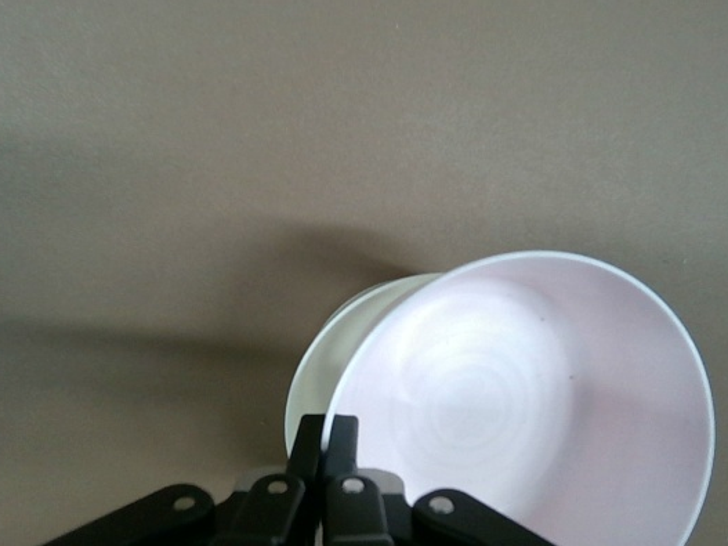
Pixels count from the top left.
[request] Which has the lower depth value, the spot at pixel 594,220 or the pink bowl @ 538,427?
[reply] the pink bowl @ 538,427
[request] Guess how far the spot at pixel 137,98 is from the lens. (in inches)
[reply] about 8.3 inches
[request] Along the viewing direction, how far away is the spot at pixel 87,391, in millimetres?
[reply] about 228 millimetres
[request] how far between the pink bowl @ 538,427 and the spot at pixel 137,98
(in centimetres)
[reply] about 20.7 centimetres
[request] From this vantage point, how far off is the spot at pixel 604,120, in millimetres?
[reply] about 246 millimetres
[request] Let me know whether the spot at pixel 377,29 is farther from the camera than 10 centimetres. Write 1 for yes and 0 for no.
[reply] 1
